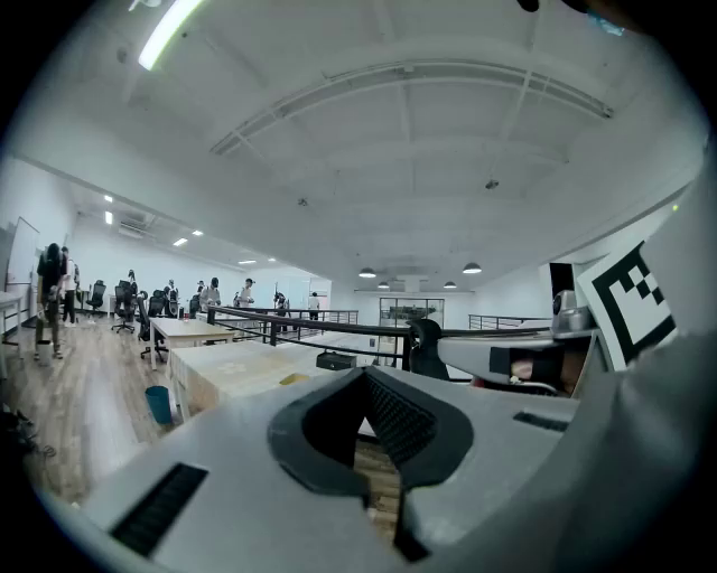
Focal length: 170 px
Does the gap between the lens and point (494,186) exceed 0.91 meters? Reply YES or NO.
YES
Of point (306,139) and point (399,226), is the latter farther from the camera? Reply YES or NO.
YES
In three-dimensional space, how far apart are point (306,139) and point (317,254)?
About 3.36 meters
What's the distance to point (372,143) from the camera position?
About 2.24 meters
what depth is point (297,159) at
About 2.50 meters
